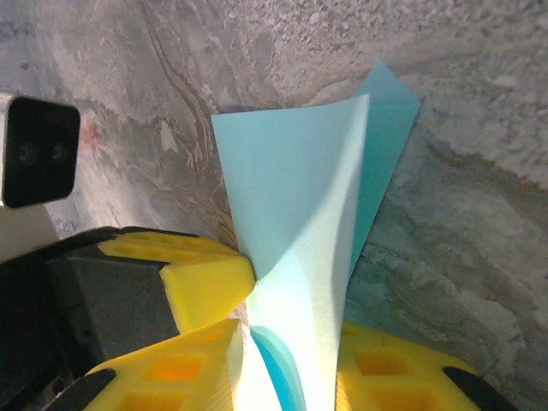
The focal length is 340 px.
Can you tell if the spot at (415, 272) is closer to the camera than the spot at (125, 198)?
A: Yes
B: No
A

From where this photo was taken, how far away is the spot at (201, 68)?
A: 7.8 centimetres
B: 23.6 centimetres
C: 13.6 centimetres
C

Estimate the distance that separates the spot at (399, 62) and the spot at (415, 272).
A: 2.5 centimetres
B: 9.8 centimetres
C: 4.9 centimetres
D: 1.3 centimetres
C

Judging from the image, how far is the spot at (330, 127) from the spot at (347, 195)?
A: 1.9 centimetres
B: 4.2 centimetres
A

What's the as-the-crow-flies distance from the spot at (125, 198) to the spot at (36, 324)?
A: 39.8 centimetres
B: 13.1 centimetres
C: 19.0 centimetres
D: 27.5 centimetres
C

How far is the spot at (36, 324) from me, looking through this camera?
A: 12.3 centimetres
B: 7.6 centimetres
A

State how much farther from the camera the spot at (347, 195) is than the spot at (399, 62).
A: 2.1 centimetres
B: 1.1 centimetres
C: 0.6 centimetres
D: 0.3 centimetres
A

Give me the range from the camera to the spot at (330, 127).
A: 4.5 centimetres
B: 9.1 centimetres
B

